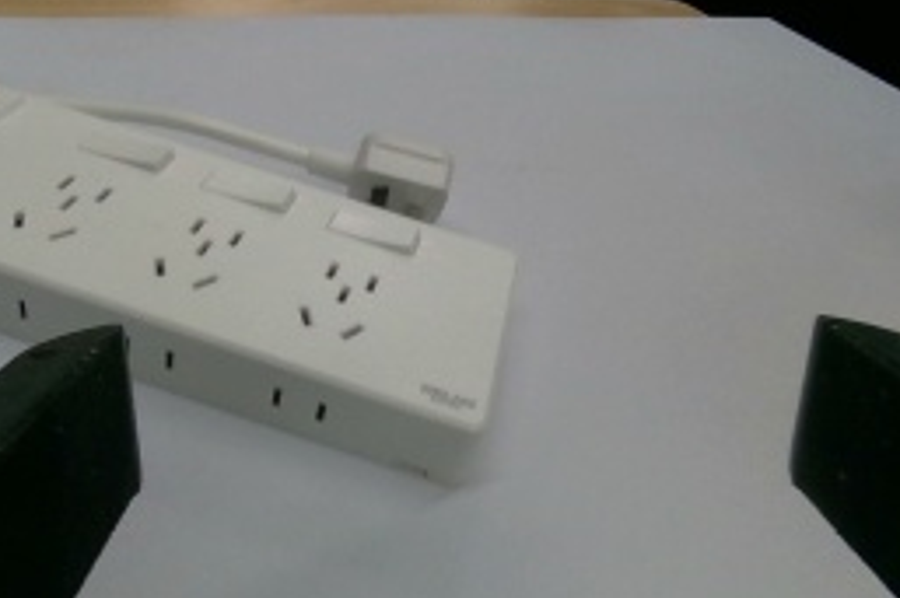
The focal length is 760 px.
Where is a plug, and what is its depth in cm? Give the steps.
Position in the image: (404, 169)
Opposite edges: (358, 161), (448, 191)
Apparent size = √((448 - 358)² + (191 - 161)²) = 95 px
Real size ≈ 3.4 cm
Distance = focal length · real size / apparent size = 760 · 3.4 / 95 = 27.2 cm
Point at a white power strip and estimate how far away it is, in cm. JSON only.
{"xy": [309, 309], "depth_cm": 21.6}
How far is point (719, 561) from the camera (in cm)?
21.0
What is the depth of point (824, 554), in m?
0.22
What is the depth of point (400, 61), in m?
0.42
